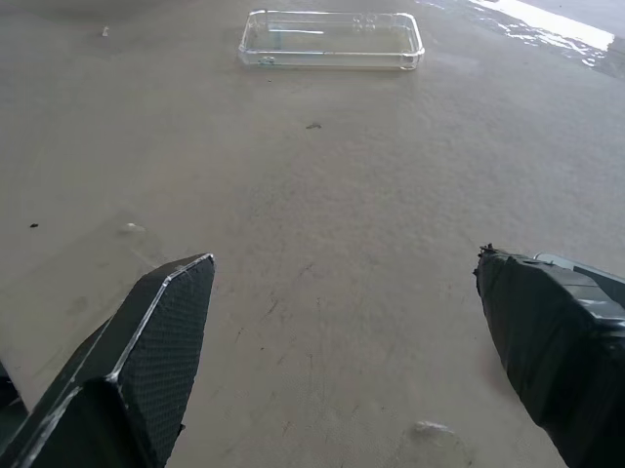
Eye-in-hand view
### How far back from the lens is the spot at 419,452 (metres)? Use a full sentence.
Relative to the camera, the spot at 419,452 sits at a depth of 0.123 metres.

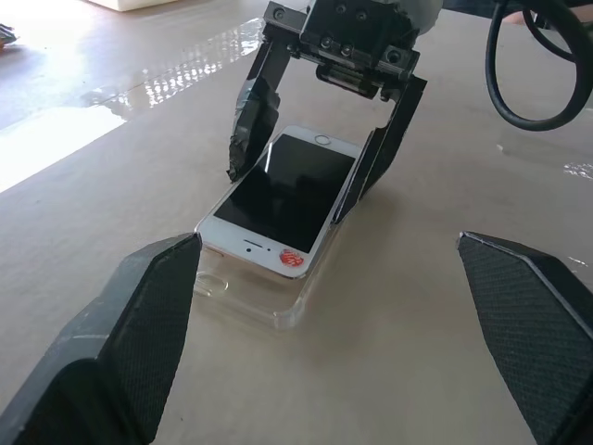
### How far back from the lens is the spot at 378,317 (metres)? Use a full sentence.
Relative to the camera, the spot at 378,317 sits at a depth of 0.157 metres.

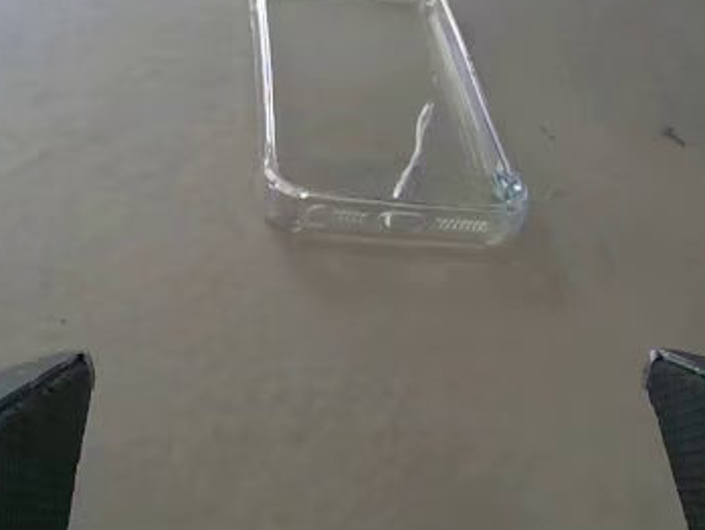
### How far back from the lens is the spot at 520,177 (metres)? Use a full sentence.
Relative to the camera, the spot at 520,177 sits at a depth of 0.202 metres.

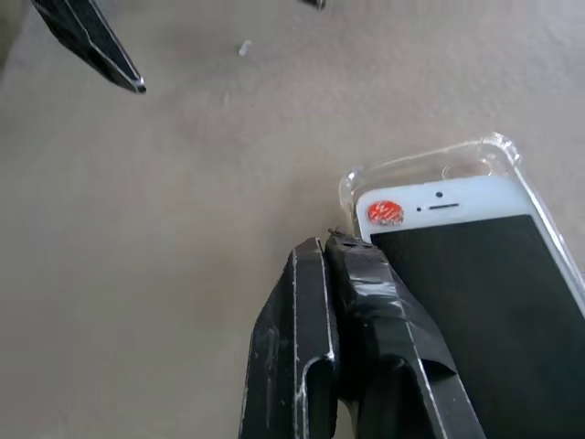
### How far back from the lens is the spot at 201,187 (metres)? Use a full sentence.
Relative to the camera, the spot at 201,187 sits at a depth of 0.145 metres.

